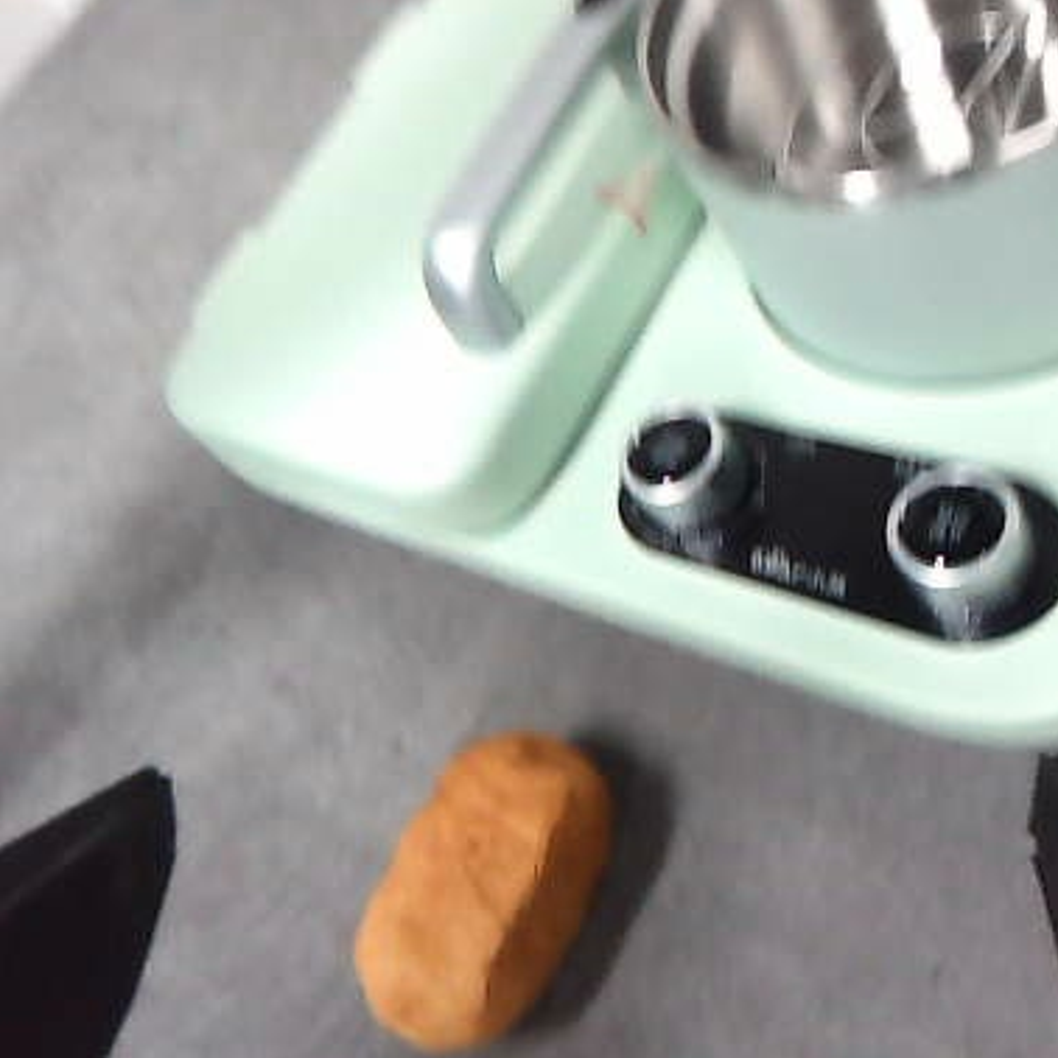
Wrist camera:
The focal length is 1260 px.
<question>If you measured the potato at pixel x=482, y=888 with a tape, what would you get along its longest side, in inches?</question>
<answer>3.7 inches.</answer>
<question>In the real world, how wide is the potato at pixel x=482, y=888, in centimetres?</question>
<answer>The potato at pixel x=482, y=888: about 5.9 centimetres.</answer>
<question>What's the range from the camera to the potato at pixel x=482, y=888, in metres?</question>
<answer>0.349 metres, roughly.</answer>
